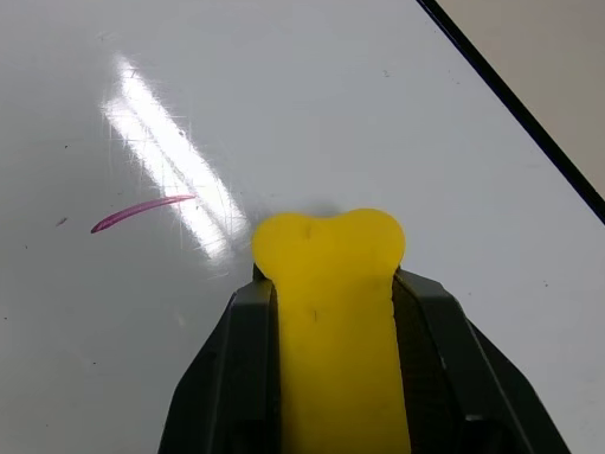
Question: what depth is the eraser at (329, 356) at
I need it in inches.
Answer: 3.4 inches from the camera.

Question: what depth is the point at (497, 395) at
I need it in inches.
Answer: 2.5 inches from the camera.

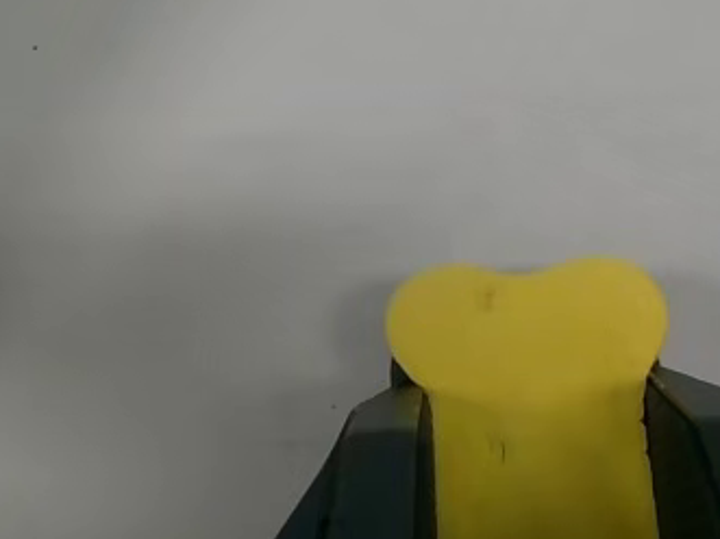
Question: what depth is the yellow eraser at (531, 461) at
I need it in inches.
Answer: 3.5 inches from the camera.

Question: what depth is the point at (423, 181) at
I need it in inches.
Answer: 4.9 inches from the camera.

